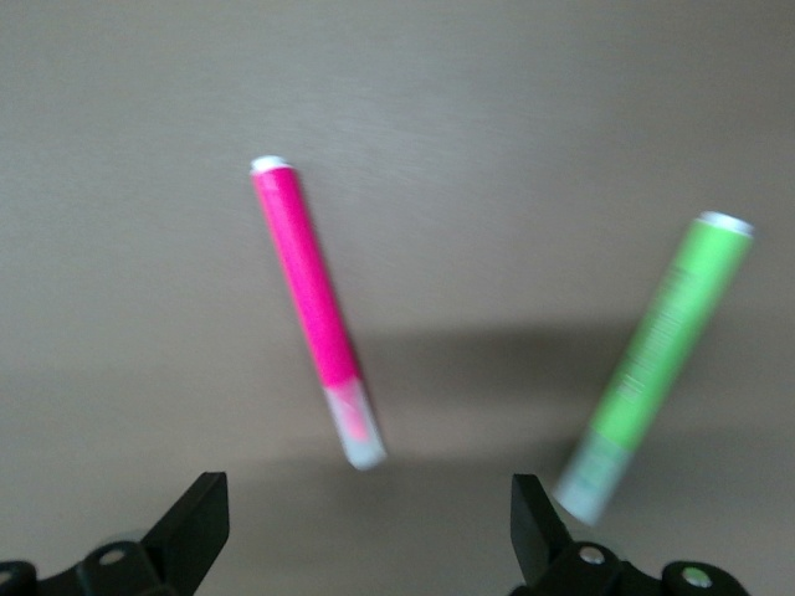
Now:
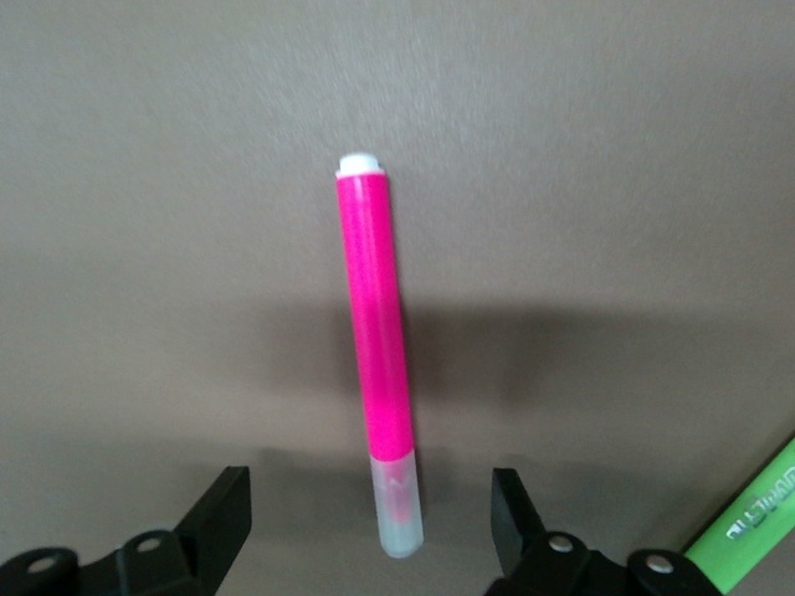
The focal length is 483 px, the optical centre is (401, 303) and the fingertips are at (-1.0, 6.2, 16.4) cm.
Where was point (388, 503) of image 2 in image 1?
[346, 423]
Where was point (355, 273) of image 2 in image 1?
[278, 247]
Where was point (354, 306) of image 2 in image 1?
[286, 270]
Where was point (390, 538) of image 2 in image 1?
[353, 453]
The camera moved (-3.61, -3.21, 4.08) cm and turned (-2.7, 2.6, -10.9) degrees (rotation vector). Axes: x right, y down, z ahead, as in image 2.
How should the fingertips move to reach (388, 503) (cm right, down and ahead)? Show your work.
Same point in image 1: (346, 423)
Lens distortion: small
With the camera's turn undone = (346, 423) rotated by (2.7, -2.6, 10.9) degrees = (305, 385)
Parallax in y = 385 - 503 = -118 px
Pixels from centre = 385 - 303 = 82 px
Depth = (focal length × move down - pixels from centre × move ahead) / parallax = (483 × (-3.21) - 82 × 4.08) / (-118) = (-1550.43 - 334.56) / (-118) = -1884.99 / (-118) = 16.0 cm
Right of the camera = (x - centre x) × depth / focal length = (388 - 401) × 16.0 / 483 = -0.4 cm
Down from the camera = (y - centre y) × depth / focal length = (503 - 303) × 16.0 / 483 = 6.6 cm
From the fingertips = (right, down, depth) - fingertips = (-0.4, 6.6, 16.0) - (-1.0, 6.2, 16.4) = (0.6, 0.4, -0.4) cm
Between the fingers? yes
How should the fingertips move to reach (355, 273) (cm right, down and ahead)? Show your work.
Same point in image 1: (278, 247)
Lens distortion: small
With the camera's turn undone = (278, 247) rotated by (2.7, -2.6, 10.9) degrees = (269, 198)
Parallax in x = 269 - 355 = -86 px
Pixels from centre = 269 - 401 = -132 px
Depth = (focal length × move right - pixels from centre × move ahead) / parallax = (483 × (-3.61) - (-132) × 4.08) / (-86) = (-1743.63 - (-538.56)) / (-86) = -1205.07 / (-86) = 14.0 cm
Right of the camera = (x - centre x) × depth / focal length = (355 - 401) × 14.0 / 483 = -1.3 cm
Down from the camera = (y - centre y) × depth / focal length = (273 - 303) × 14.0 / 483 = -0.9 cm
From the fingertips = (right, down, depth) - fingertips = (-1.3, -0.9, 14.0) - (-1.0, 6.2, 16.4) = (-0.3, -7.1, -2.4) cm
Between the fingers? no
